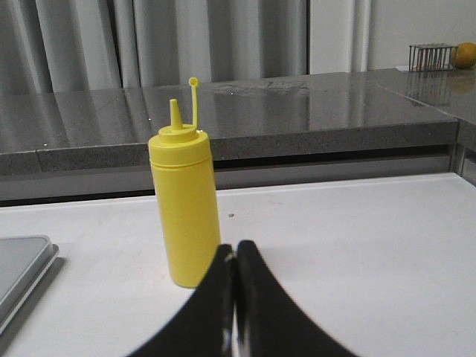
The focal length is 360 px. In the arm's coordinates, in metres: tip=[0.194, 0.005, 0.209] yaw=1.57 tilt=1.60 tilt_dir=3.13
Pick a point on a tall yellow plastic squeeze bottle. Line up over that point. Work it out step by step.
Tall yellow plastic squeeze bottle: pixel (179, 150)
Where the gripper would land: below the picture
Offset right in the picture ~ -0.055 m
Offset up in the picture ~ 0.220 m
Picture right, in the arm's axes = (cos(yaw), sin(yaw)) = (cos(1.57), sin(1.57)) = (0.001, 1.000)
Picture up, in the arm's axes = (-sin(yaw), cos(yaw)) = (-1.000, 0.001)
Move = offset right * picture right + offset up * picture up = -0.055 * (0.001, 1.000) + 0.220 * (-1.000, 0.001) = (-0.220, -0.055) m
Goal = tip + move = (0.194, 0.005) + (-0.220, -0.055) = (-0.026, -0.050) m
Distance to move = sqrt((-0.220)**2 + (-0.055)**2) = 0.227 m
Lined up before moving (within 0.02 m)? 0.227 >= 0.02, so no
